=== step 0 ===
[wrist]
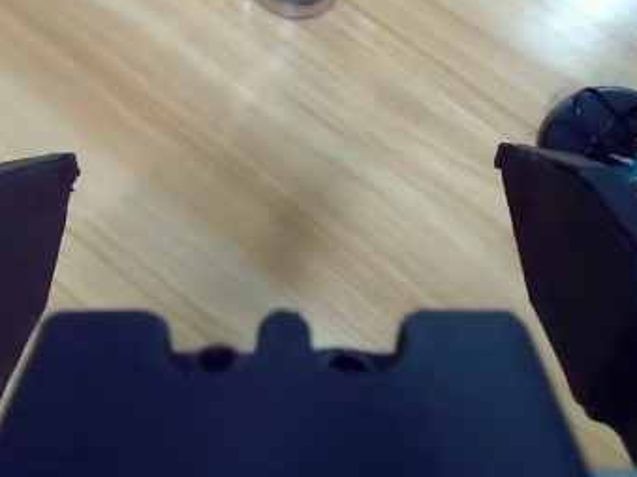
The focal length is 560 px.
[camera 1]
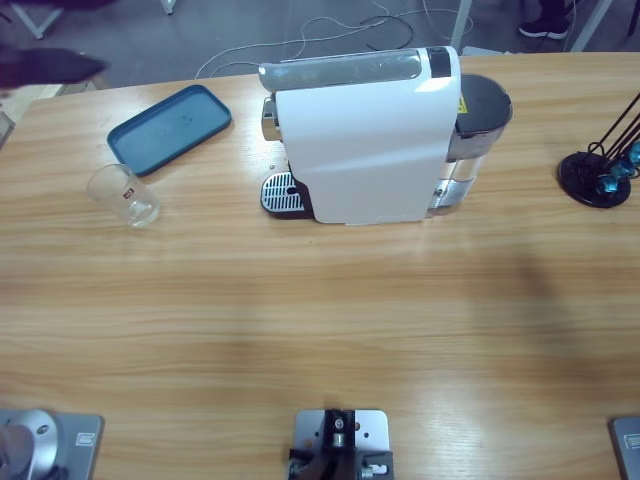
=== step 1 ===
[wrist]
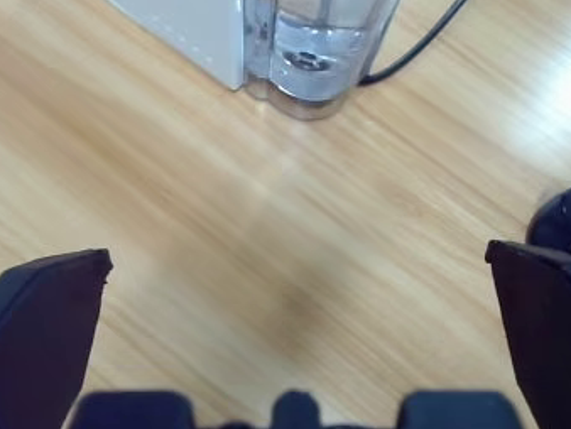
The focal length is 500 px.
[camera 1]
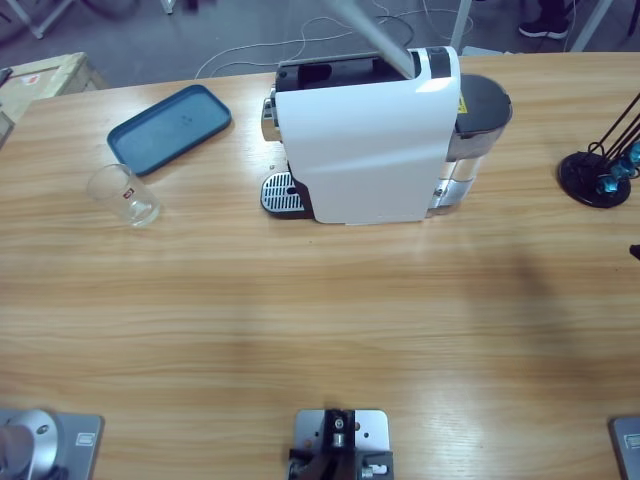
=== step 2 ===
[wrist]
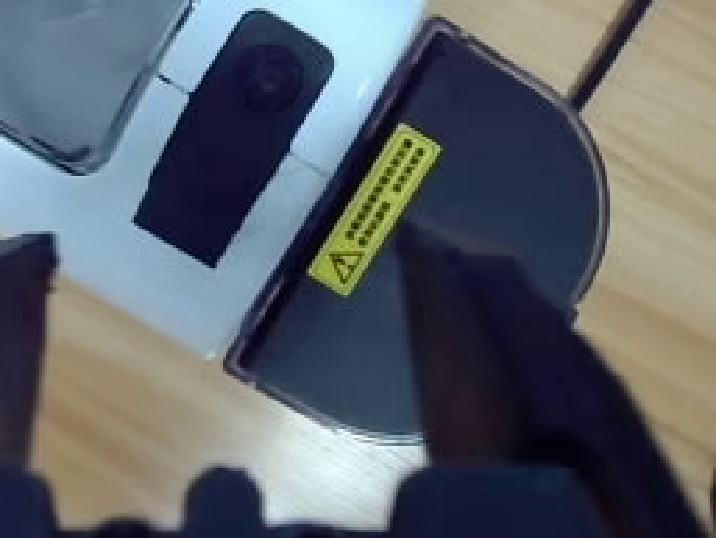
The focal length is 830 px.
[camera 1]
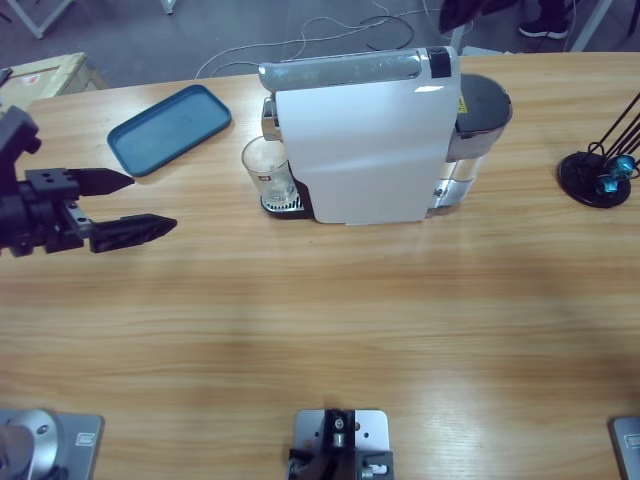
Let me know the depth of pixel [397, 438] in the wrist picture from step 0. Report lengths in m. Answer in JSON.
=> {"estimate_m": 0.053}
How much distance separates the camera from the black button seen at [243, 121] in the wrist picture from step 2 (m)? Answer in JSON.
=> {"estimate_m": 0.158}
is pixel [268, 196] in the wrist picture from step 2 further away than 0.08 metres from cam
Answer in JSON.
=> {"estimate": true}
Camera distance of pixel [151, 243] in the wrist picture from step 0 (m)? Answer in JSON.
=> {"estimate_m": 0.322}
